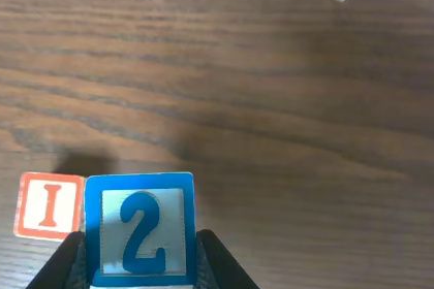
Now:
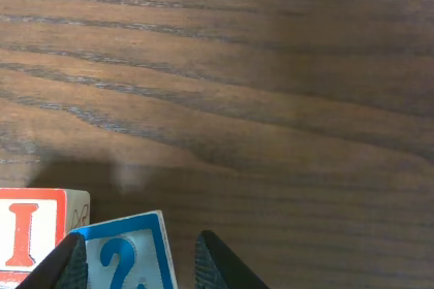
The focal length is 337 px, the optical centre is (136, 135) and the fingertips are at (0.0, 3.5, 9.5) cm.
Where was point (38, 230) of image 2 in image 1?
[61, 203]
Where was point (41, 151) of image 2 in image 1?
[58, 150]
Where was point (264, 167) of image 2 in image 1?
[221, 161]
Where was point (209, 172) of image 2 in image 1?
[182, 165]
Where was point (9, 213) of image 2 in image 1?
[42, 189]
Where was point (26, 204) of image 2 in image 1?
[53, 185]
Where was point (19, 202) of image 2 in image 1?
[48, 183]
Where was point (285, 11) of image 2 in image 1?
[238, 44]
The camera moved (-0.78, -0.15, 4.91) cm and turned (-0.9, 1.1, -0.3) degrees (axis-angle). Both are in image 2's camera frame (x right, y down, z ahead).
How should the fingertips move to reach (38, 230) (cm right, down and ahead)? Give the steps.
Match in image 1: (61, 203)
Lens distortion: small
Corrected for the turn = (61, 203) rotated by (0.9, -1.1, 0.3) degrees = (54, 197)
Parallax in y = 197 - 230 = -33 px
Pixels from centre = 197 - 135 = 62 px
Depth = (focal length * move down - pixels from centre * move ahead) / parallax = (337 * (-0.15) - 62 * 4.91) / (-33) = (-50.55 - 304.42) / (-33) = -354.97 / (-33) = 10.8 cm
Right of the camera = (x - centre x) * depth / focal length = (38 - 136) * 10.8 / 337 = -3.1 cm
Down from the camera = (y - centre y) * depth / focal length = (230 - 135) * 10.8 / 337 = 3.0 cm
Offset = (right, down, depth) - fingertips = (-3.1, 3.0, 10.8) - (0.0, 3.5, 9.5) = (-3.1, -0.5, 1.3) cm
Between the fingers? maybe
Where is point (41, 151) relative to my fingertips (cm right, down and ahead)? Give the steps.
Match in image 1: (58, 150)
Lens distortion: small, but there's too little parallax to triangulate reliably
Estimated depth ≈ 14.2 cm
Right of the camera = (x - centre x) * depth / focal length = (41 - 136) * 14.2 / 337 = -4.0 cm
Down from the camera = (y - centre y) * depth / focal length = (151 - 135) * 14.2 / 337 = 0.7 cm
Offset = (right, down, depth) - fingertips = (-4.0, 0.7, 14.2) - (0.0, 3.5, 9.5) = (-4.0, -2.8, 4.7) cm
Between the fingers? no
